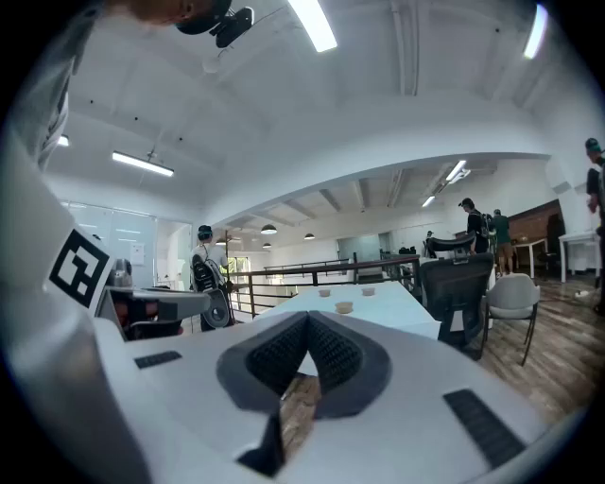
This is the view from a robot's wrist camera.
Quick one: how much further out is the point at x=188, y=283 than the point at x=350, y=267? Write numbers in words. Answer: four feet
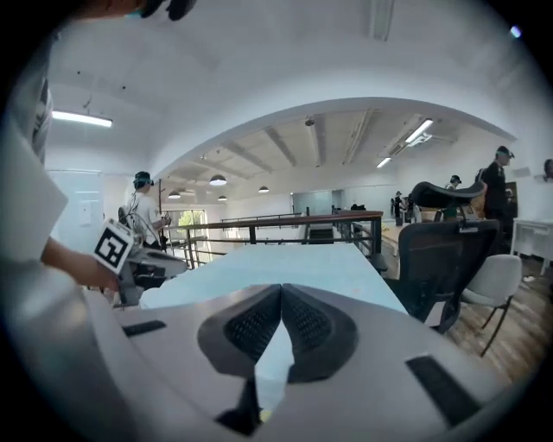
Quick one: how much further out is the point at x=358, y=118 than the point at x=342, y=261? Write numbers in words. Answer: seven feet
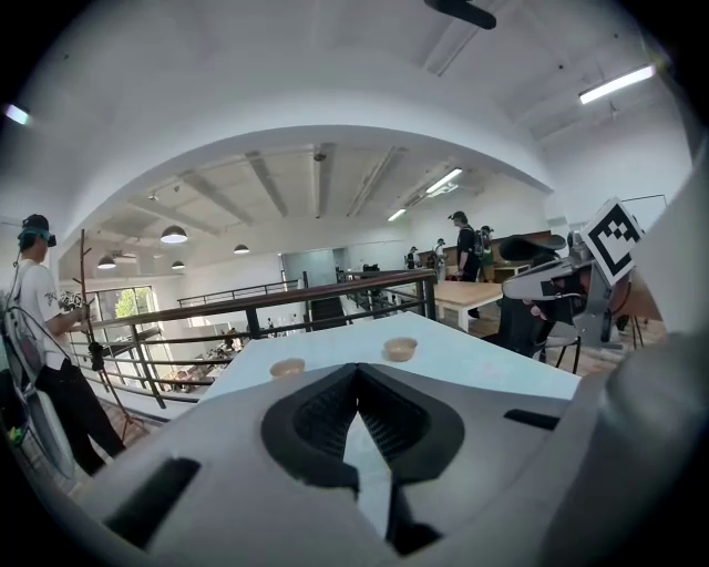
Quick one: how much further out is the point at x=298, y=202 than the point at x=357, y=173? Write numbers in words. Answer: four feet
